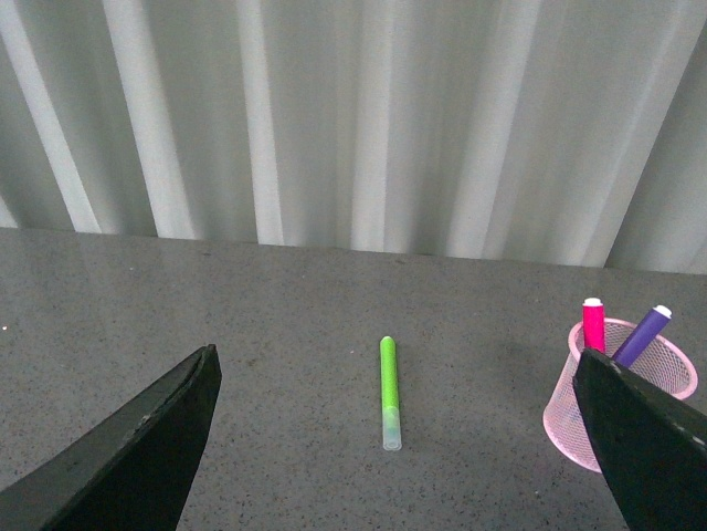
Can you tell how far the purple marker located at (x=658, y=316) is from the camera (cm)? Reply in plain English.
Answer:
Roughly 35.0 cm from the viewpoint.
